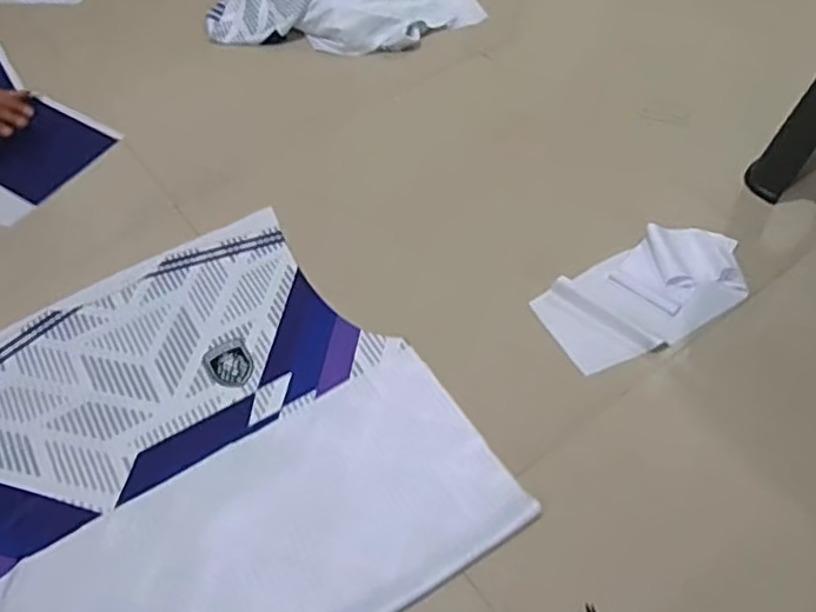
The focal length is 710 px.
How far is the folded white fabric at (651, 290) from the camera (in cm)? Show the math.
Endpoints: (558, 346), (734, 242)
True size ≈ 26.0 cm
Apparent size = √((734 - 558)² + (346 - 242)²) = 204 px
Depth = focal length × true size / apparent size = 710 × 26.0 / 204 = 90.5 cm
